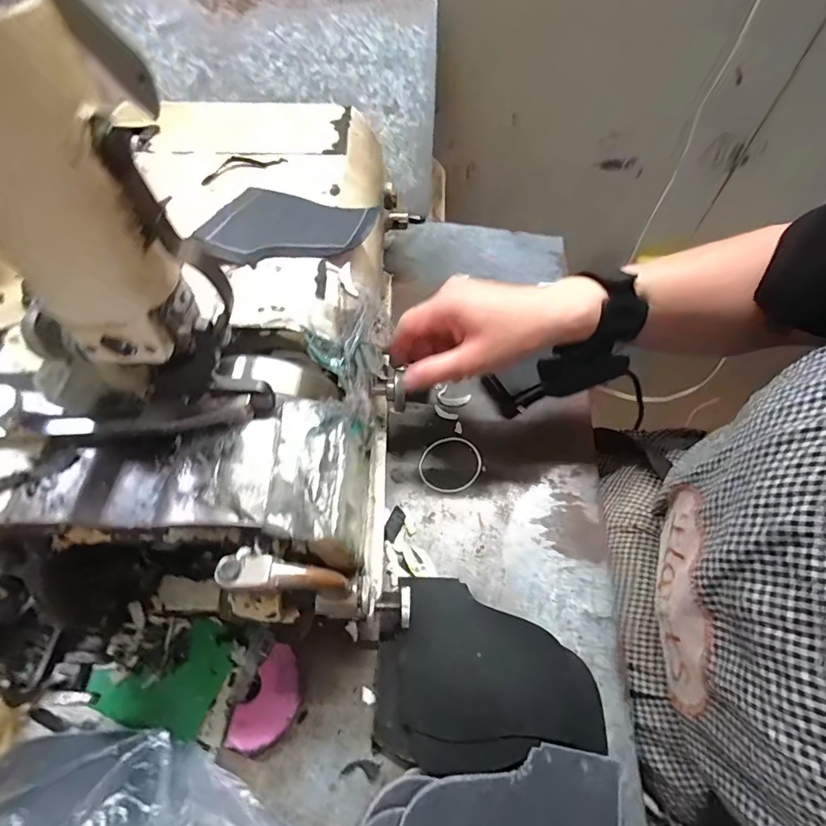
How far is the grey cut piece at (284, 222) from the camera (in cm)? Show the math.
Edges: (190, 237), (380, 208)
Actual span: about 14.5 cm
Span in pixels = sqrt((380 - 190)^2 + (237 - 208)^2) = 192 px
Focal length: about 440 px
Distance = focal length * actual span / span in pixels = 440 * 14.5 / 192 = 33.2 cm
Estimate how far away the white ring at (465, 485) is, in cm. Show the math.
Edges: (417, 466), (484, 466)
Actual span: about 5.8 cm
Span in pixels = 484 - 417 = 67 px
Distance = focal length * actual span / span in pixels = 440 * 5.8 / 67 = 38.1 cm
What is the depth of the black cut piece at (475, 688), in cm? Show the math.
Edges: (374, 684), (596, 684)
Actual span: about 14.3 cm
Span in pixels = 596 - 374 = 222 px
Distance = focal length * actual span / span in pixels = 440 * 14.3 / 222 = 28.3 cm
